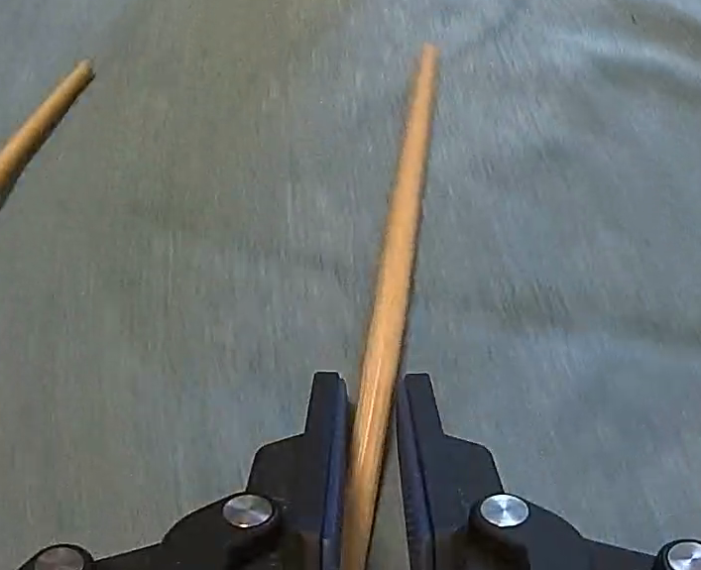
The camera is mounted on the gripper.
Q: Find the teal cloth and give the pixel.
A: <671, 143>
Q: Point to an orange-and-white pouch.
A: Not in frame.
